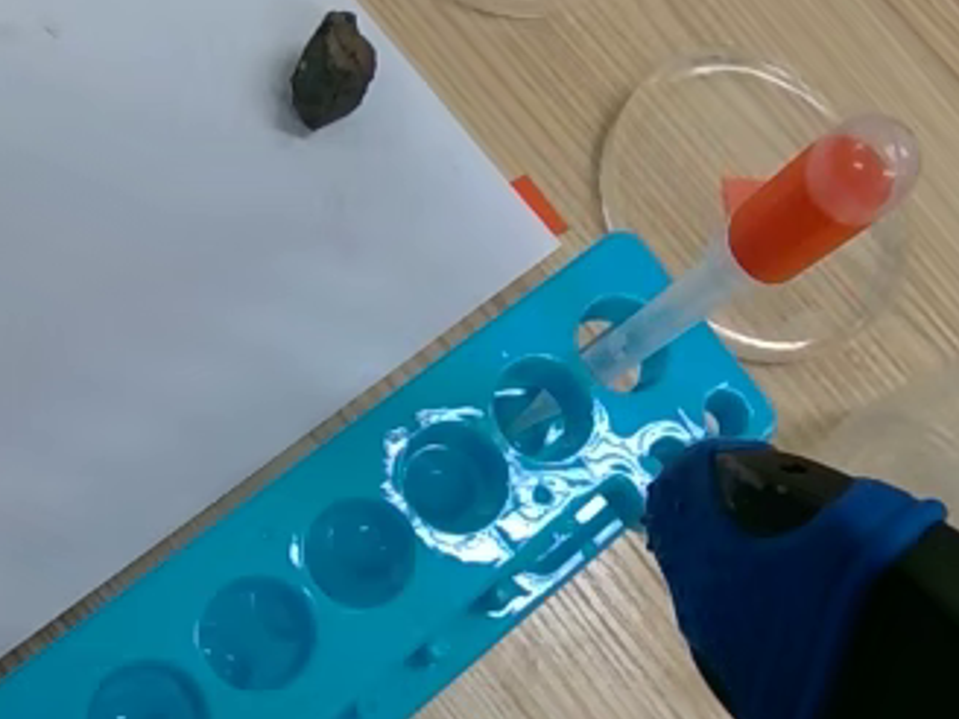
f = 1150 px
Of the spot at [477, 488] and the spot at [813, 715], the spot at [477, 488] is lower.
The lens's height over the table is 265 mm.
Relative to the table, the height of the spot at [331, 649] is 68 mm.
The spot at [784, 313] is 0 mm above the table.
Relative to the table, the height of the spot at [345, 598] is 66 mm.
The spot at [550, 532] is 71 mm above the table.
